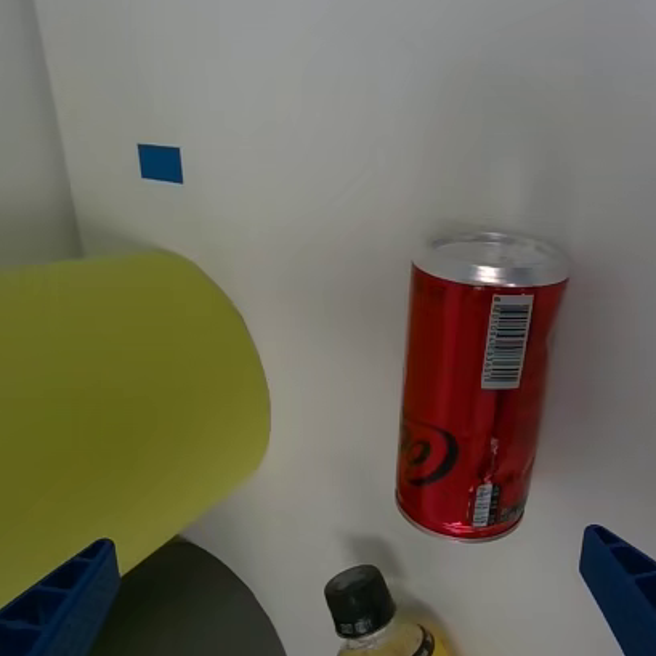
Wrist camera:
What length does the red can have? Roughly is fine. Reply in plain English.
I'd put the red can at 5 inches.
the red can, width
Roughly is fine. Reply in plain English.
Maybe 2 inches.
